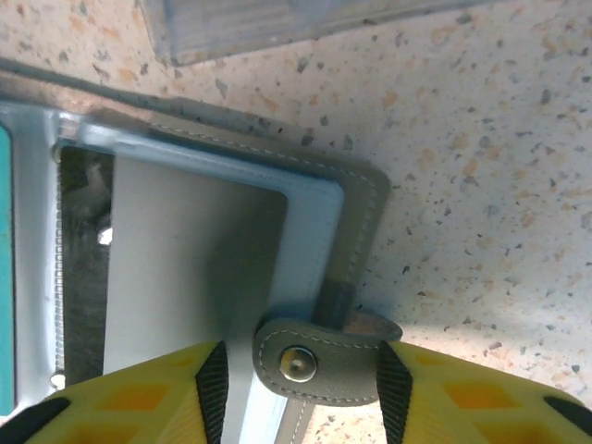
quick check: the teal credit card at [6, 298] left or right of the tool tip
left
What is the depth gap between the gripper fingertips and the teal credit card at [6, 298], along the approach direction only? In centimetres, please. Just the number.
1.5
